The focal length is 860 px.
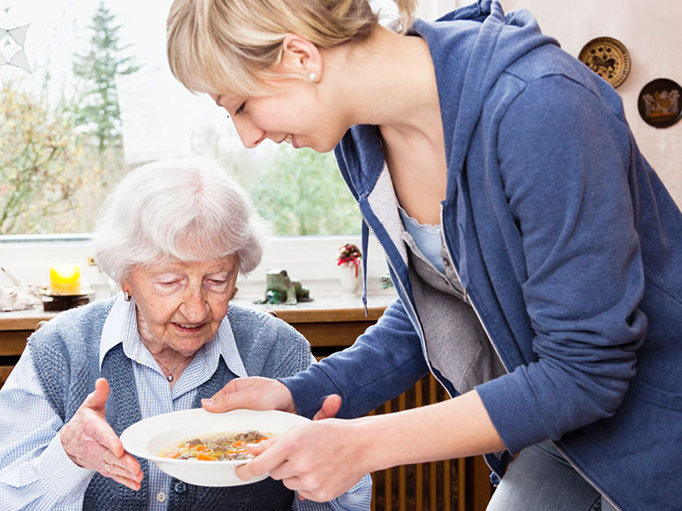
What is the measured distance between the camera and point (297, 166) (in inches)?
118

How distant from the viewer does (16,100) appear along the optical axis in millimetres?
2768

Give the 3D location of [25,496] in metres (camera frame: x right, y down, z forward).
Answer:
(-0.52, 0.40, 1.39)

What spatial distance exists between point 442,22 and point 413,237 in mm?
313

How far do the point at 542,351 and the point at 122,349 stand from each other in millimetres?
875

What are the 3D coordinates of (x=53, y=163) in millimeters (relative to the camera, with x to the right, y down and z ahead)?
(-963, -308, 2807)

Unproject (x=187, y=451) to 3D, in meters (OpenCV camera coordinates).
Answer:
(-0.23, 0.30, 1.29)

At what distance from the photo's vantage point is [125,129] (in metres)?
2.86

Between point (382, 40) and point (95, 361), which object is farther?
point (95, 361)

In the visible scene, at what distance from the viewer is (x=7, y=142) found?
2769mm

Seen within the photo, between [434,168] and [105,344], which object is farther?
[105,344]

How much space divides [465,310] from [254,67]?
533 millimetres

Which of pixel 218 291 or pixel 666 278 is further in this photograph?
pixel 218 291

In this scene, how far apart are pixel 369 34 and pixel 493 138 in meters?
0.23

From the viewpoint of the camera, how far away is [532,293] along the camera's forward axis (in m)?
1.01

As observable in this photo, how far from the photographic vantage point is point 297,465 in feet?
3.42

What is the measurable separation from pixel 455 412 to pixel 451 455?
6 centimetres

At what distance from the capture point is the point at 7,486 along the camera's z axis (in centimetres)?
140

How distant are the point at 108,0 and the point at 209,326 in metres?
1.65

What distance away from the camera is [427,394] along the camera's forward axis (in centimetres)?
256

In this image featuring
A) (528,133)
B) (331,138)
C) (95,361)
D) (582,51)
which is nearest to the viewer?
(528,133)

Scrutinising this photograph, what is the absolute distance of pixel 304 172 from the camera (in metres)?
3.00

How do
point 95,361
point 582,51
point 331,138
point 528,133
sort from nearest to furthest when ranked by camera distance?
point 528,133
point 331,138
point 95,361
point 582,51
